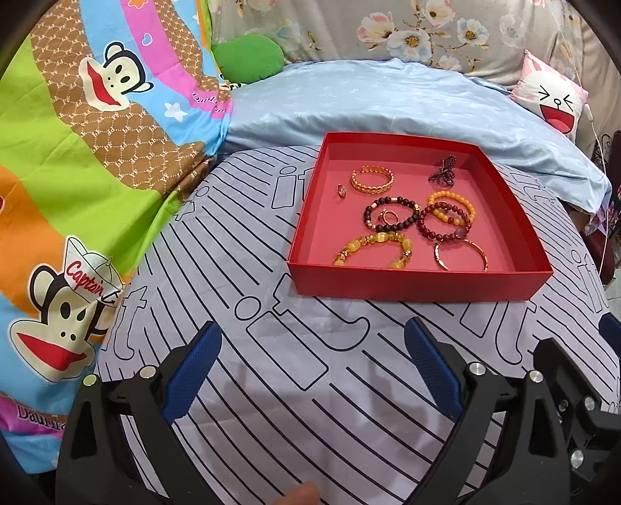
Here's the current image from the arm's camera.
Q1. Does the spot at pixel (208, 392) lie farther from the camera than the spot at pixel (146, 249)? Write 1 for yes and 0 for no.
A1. 0

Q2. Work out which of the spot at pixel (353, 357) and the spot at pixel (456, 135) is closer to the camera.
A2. The spot at pixel (353, 357)

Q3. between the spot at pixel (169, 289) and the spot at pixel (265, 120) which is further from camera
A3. The spot at pixel (265, 120)

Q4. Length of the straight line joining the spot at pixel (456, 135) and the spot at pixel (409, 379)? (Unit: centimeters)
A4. 45.5 cm

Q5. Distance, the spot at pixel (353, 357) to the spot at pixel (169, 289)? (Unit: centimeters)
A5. 20.7 cm

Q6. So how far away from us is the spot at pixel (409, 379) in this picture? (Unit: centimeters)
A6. 15.5 cm

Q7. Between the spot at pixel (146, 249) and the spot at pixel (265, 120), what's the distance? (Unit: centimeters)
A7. 34.2 cm

